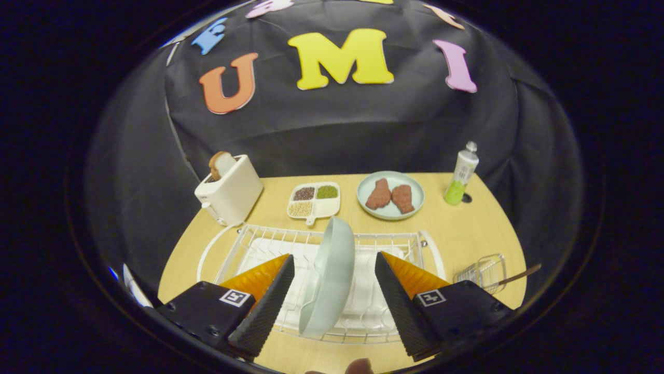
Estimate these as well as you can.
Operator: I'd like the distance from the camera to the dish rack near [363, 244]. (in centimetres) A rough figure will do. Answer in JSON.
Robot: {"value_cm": 36}
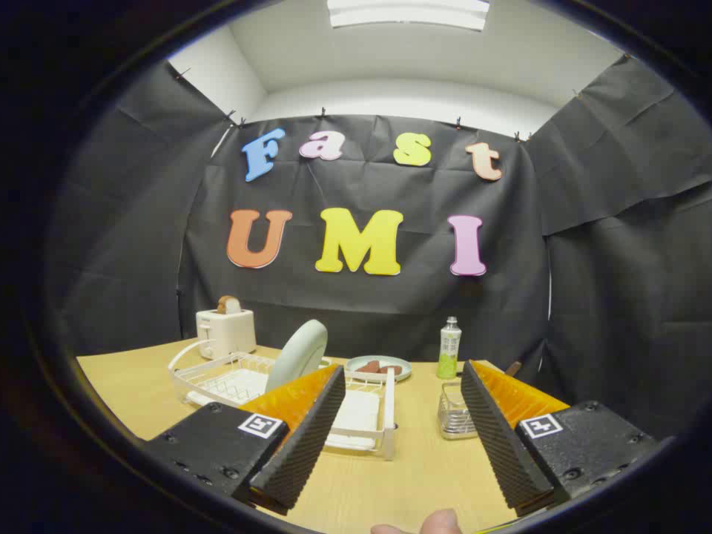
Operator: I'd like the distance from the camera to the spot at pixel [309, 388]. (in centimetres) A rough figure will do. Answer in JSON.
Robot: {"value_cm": 11}
